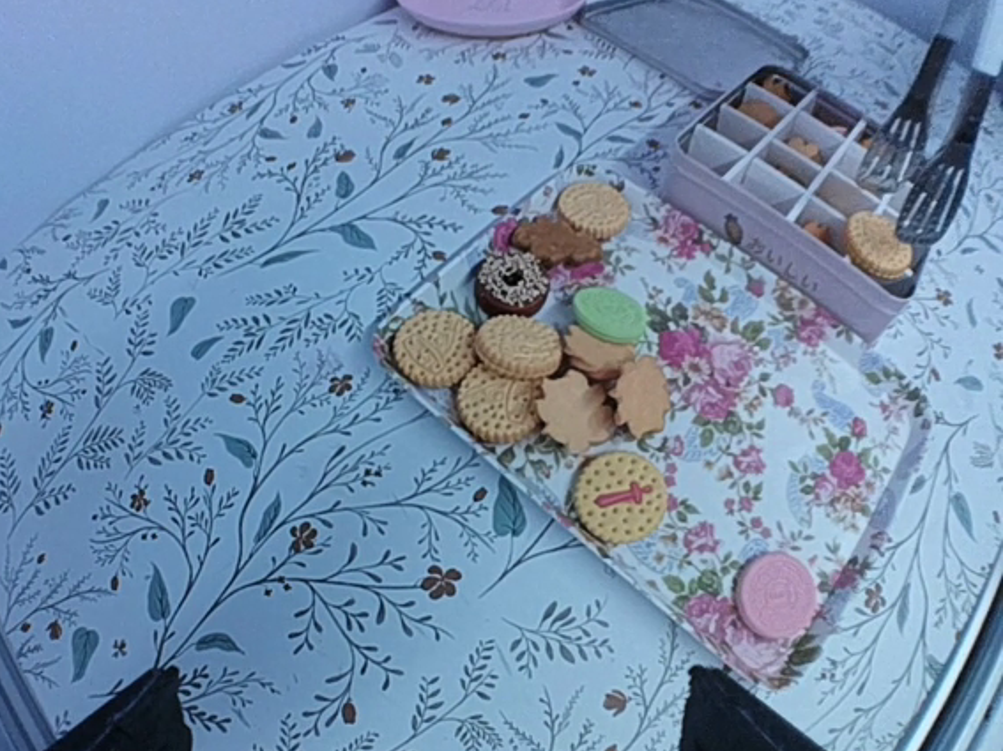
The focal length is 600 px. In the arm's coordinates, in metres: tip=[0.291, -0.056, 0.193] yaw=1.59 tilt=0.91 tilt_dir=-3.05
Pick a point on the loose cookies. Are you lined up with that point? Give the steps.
Loose cookies: at (517, 343)
Going straight down, the gripper lands at: (470, 691)
Offset right in the image ≈ 0.029 m
Offset up in the image ≈ 0.174 m
Image right, in the arm's axes = (cos(yaw), sin(yaw)) = (cos(1.59), sin(1.59)) = (-0.019, 1.000)
Image up, in the arm's axes = (-sin(yaw), cos(yaw)) = (-1.000, -0.019)
Move = offset right × image right + offset up × image up = 0.029 × (-0.019, 1.000) + 0.174 × (-1.000, -0.019) = (-0.175, 0.026) m
Goal = tip + move = (0.291, -0.056) + (-0.175, 0.026) = (0.116, -0.030) m
Length of the move = √((-0.175)² + 0.026²) = 0.177 m
Lined up (within 0.02 m)? 0.177 ≥ 0.02, so no
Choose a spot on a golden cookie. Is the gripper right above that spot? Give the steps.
Golden cookie: at (876, 248)
Going straight down, the gripper lands at: (470, 691)
Offset right in the image ≈ 0.252 m
Offset up in the image ≈ 0.214 m
Image right, in the arm's axes = (cos(yaw), sin(yaw)) = (cos(1.59), sin(1.59)) = (-0.019, 1.000)
Image up, in the arm's axes = (-sin(yaw), cos(yaw)) = (-1.000, -0.019)
Move = offset right × image right + offset up × image up = 0.252 × (-0.019, 1.000) + 0.214 × (-1.000, -0.019) = (-0.219, 0.248) m
Goal = tip + move = (0.291, -0.056) + (-0.219, 0.248) = (0.072, 0.192) m
Length of the move = √((-0.219)² + 0.248²) = 0.331 m
Lined up (within 0.02 m)? 0.331 ≥ 0.02, so no
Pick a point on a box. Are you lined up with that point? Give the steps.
Box: at (775, 255)
Going straight down, the gripper lands at: (470, 691)
Offset right in the image ≈ 0.200 m
Offset up in the image ≈ 0.234 m
Image right, in the arm's axes = (cos(yaw), sin(yaw)) = (cos(1.59), sin(1.59)) = (-0.019, 1.000)
Image up, in the arm's axes = (-sin(yaw), cos(yaw)) = (-1.000, -0.019)
Move = offset right × image right + offset up × image up = 0.200 × (-0.019, 1.000) + 0.234 × (-1.000, -0.019) = (-0.238, 0.196) m
Goal = tip + move = (0.291, -0.056) + (-0.238, 0.196) = (0.053, 0.140) m
Length of the move = √((-0.238)² + 0.196²) = 0.308 m
Lined up (within 0.02 m)? 0.308 ≥ 0.02, so no
